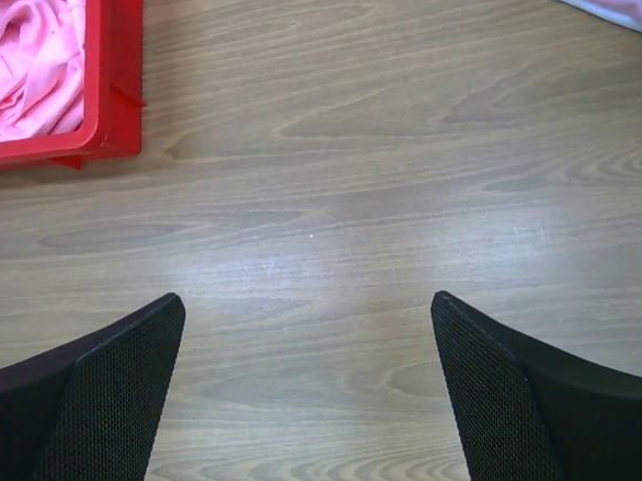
[request] If the red tray near (107, 134) were nudged away from the picture's centre line, which way would it travel, right or left?
[reply] Left.
[request] Would shoving the pink cloth near (25, 38) rightward bring it closer to the middle of the picture?
[reply] Yes.
